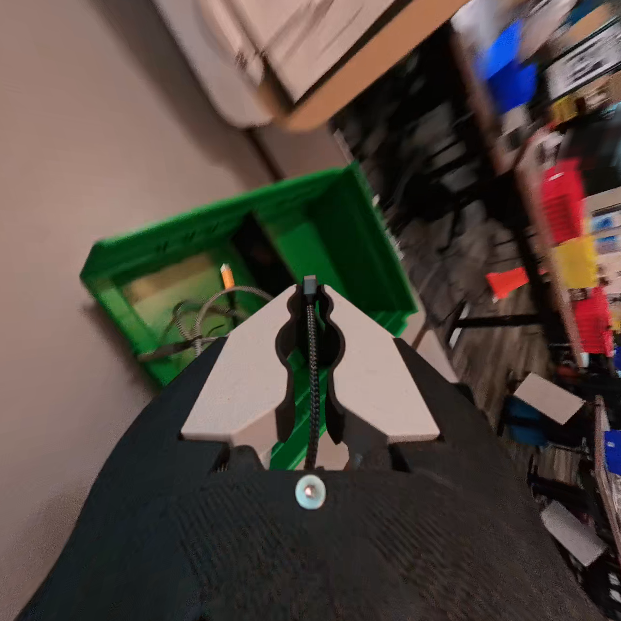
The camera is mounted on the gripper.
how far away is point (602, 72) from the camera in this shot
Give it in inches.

Approx. 56.7in.

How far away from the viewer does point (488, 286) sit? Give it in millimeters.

Approx. 2830mm.

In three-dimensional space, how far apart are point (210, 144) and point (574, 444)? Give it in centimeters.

Approx. 353.3cm.

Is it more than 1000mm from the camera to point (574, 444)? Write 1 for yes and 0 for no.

1

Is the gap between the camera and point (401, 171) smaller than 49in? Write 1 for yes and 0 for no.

0

